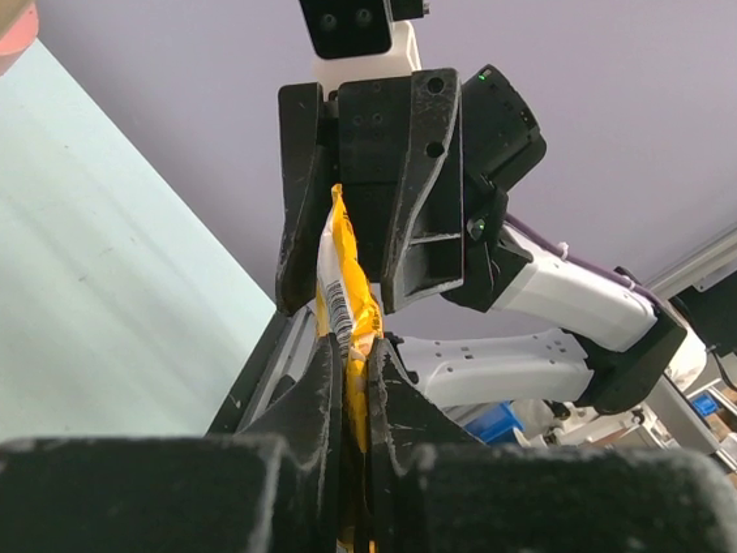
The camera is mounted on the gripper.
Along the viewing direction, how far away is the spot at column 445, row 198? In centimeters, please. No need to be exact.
about 25 centimeters
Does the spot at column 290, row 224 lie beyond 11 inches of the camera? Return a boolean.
false
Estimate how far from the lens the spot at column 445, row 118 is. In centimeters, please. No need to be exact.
about 23 centimeters
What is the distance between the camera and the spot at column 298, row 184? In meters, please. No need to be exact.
about 0.23 meters
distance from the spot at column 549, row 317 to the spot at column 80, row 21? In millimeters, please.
about 692 millimeters
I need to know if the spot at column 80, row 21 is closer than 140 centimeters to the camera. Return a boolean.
true
